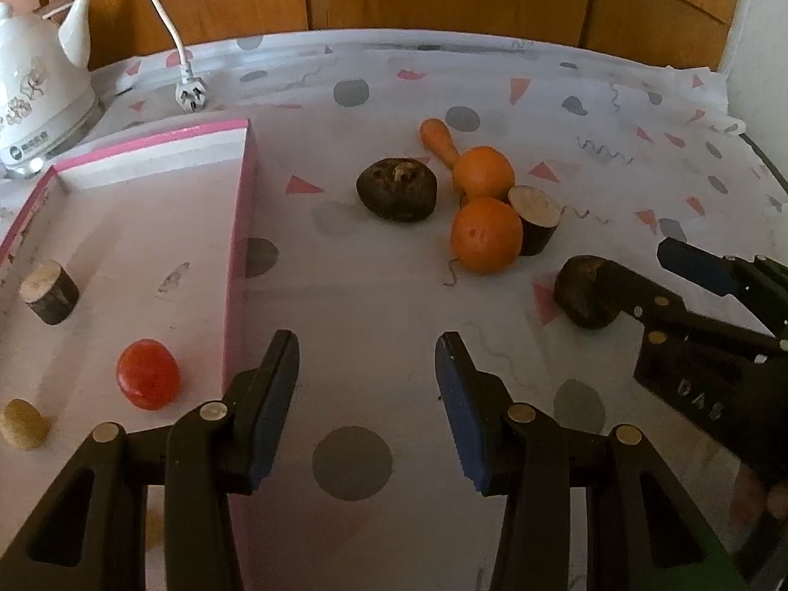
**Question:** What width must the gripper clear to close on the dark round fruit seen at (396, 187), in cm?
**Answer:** 4.7

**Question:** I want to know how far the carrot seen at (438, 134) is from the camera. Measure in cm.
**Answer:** 27.0

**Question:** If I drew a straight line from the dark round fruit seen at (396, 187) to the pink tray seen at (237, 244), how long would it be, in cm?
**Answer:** 9.4

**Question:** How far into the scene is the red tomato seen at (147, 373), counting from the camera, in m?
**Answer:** 0.124

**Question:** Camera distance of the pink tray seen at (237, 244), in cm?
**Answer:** 17.1

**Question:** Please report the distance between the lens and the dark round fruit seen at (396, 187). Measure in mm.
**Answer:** 213

